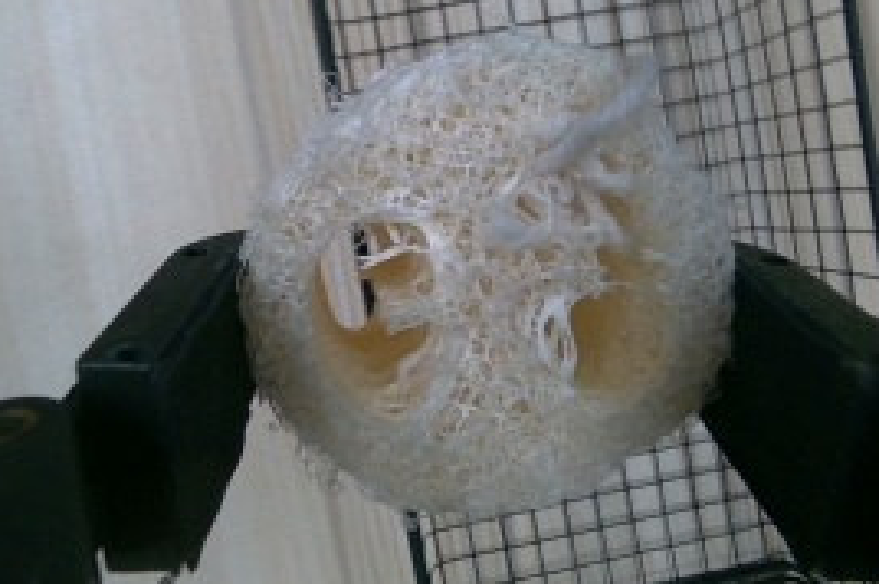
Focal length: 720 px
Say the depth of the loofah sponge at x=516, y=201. Approximately 81 millimeters.
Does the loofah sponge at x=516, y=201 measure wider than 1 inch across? Yes.
